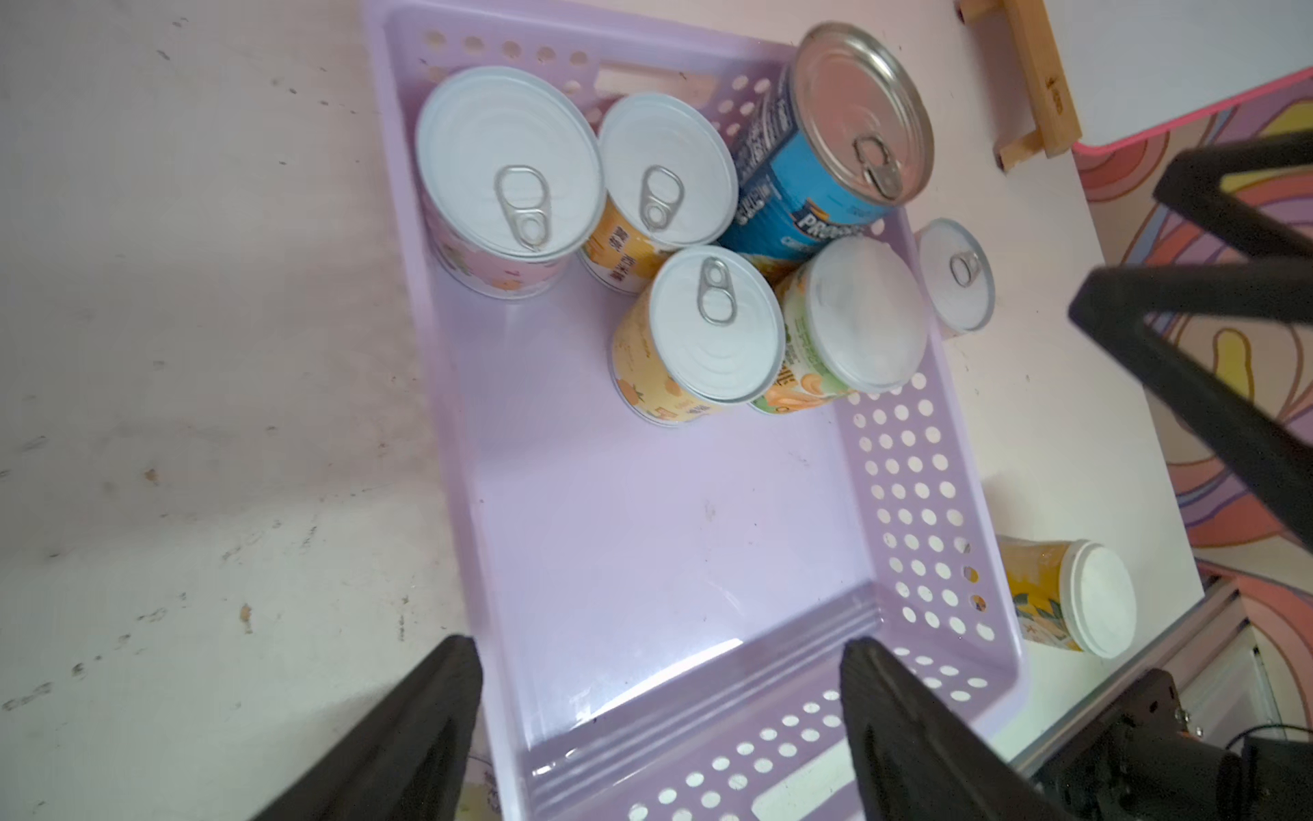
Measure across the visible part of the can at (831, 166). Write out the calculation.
Real size ≈ 7.6 cm
Endpoints: (754, 113), (891, 207)
Size in the image = √((891 - 754)² + (207 - 113)²) = 166 px
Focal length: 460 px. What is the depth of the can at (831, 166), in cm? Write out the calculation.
Distance = focal length · real size / size in the image = 460 · 7.6 / 166 = 21.1 cm
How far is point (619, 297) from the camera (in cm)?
26.7
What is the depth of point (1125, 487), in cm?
45.3
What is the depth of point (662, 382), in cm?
21.6
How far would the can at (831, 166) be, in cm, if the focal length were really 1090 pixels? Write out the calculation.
Distance = focal length · real size / size in the image = 1090 · 7.6 / 166 = 49.9 cm
